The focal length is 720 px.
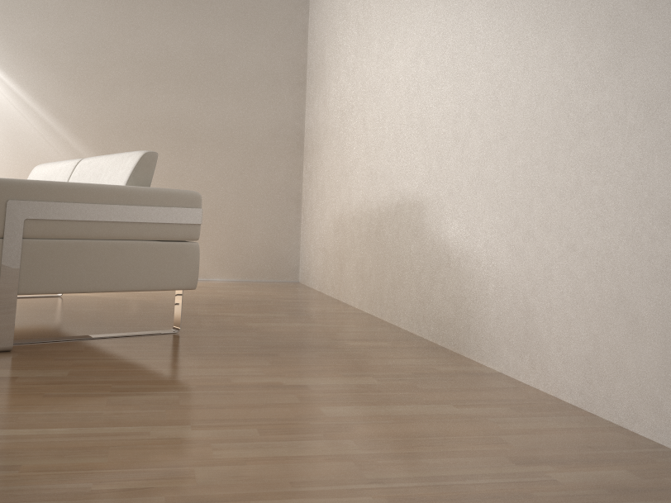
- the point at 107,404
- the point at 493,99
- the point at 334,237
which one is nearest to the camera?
the point at 107,404

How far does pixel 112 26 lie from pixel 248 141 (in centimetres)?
136

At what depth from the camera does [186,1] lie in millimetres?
5418

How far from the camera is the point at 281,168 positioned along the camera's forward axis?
5.67 metres

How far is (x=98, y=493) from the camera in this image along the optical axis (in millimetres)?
1298

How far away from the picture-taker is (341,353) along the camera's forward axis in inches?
107

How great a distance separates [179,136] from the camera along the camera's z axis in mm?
5463

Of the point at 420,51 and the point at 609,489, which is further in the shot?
the point at 420,51

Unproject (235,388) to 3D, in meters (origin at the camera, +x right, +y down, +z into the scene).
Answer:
(-0.28, 0.37, 2.10)

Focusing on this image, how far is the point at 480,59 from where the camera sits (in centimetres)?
262

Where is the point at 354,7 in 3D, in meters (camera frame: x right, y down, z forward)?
(0.12, -1.50, 4.33)

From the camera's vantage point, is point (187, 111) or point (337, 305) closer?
point (337, 305)

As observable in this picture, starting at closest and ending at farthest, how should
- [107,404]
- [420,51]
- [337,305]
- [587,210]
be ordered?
[107,404] → [587,210] → [420,51] → [337,305]

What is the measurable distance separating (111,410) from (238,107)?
404 cm

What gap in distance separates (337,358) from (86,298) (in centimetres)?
204

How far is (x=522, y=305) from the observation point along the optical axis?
235 centimetres

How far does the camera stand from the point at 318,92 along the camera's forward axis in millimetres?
5252

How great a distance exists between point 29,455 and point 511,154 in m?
1.66

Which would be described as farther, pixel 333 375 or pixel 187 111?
pixel 187 111

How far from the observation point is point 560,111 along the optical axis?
2.11m

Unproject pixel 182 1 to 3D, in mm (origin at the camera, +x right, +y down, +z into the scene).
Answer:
(-1203, -1946, 5411)

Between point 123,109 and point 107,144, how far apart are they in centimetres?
29

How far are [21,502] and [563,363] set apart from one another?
145 centimetres
